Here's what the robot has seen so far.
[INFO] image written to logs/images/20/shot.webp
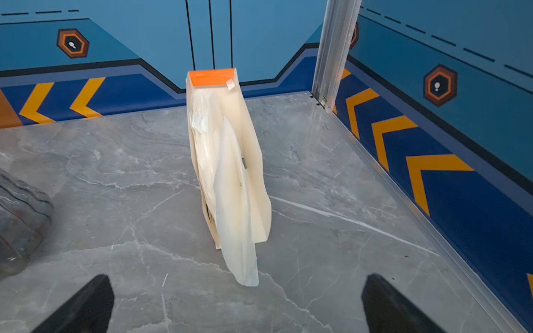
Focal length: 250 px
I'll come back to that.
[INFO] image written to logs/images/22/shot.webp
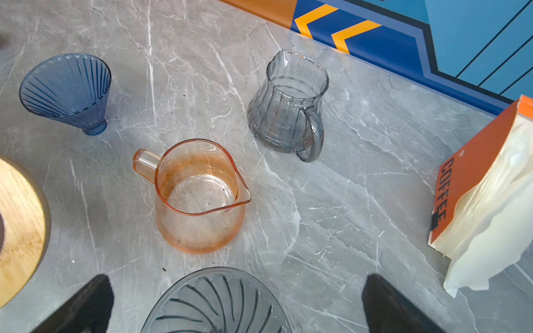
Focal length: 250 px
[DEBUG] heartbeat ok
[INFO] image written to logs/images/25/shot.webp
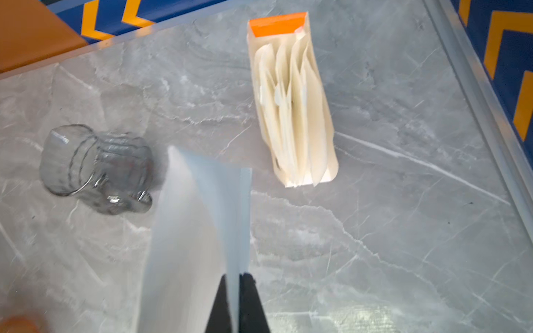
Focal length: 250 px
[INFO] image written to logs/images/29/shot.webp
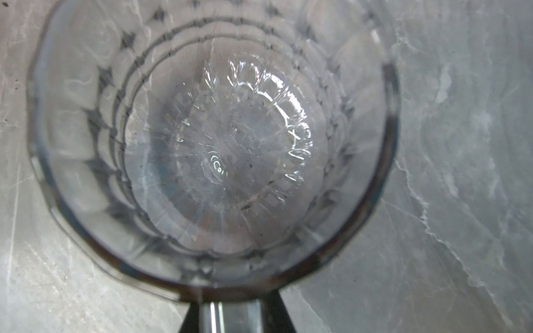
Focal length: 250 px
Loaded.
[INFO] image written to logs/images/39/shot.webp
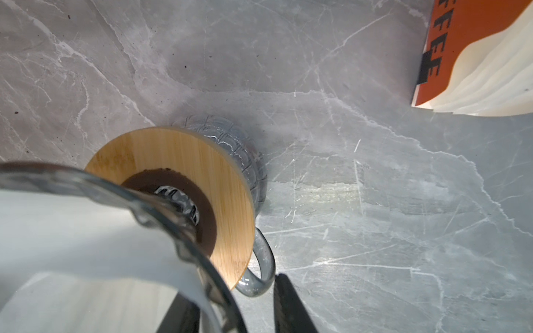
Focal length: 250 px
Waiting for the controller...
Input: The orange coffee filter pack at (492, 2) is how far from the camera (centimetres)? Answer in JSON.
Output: {"answer_cm": 14.5}
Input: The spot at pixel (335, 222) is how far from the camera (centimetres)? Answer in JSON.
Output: {"answer_cm": 24.8}
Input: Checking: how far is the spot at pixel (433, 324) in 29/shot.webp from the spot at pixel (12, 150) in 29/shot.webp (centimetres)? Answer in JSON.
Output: {"answer_cm": 25.4}
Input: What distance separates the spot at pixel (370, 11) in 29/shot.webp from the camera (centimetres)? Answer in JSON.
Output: {"answer_cm": 16.0}
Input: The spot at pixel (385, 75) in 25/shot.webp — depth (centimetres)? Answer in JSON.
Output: {"answer_cm": 32.8}
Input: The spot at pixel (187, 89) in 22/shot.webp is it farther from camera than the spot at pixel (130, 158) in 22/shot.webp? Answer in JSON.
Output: {"answer": true}
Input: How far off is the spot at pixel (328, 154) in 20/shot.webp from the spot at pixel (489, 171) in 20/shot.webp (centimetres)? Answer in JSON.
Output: {"answer_cm": 17.2}
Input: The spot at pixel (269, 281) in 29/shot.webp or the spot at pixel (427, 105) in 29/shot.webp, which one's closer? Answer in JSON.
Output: {"answer": "spot at pixel (269, 281) in 29/shot.webp"}
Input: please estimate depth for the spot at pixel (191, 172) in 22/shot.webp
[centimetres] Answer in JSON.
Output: {"answer_cm": 31.2}
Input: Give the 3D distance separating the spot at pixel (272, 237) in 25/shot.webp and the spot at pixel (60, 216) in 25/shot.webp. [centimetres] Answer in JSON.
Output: {"answer_cm": 31.4}
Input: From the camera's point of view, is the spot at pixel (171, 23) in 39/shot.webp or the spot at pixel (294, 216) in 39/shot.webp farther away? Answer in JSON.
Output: {"answer": "spot at pixel (294, 216) in 39/shot.webp"}
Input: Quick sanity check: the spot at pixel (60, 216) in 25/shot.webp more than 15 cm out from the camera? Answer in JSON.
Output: {"answer": true}
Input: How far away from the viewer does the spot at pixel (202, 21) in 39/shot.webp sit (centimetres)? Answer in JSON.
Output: {"answer_cm": 20.4}
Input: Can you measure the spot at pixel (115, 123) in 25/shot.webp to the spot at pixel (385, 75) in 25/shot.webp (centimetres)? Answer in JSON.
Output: {"answer_cm": 39.4}
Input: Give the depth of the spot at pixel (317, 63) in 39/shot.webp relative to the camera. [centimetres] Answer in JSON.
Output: {"answer_cm": 21.4}
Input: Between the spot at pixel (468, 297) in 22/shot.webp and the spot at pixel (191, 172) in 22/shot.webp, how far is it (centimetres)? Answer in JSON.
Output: {"answer_cm": 34.6}
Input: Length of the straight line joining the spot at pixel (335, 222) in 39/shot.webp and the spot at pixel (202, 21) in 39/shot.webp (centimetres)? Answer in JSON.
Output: {"answer_cm": 21.2}
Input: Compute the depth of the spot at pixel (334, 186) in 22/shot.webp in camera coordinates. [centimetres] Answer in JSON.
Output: {"answer_cm": 34.9}
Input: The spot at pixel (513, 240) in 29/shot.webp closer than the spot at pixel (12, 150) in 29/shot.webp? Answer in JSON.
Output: {"answer": false}
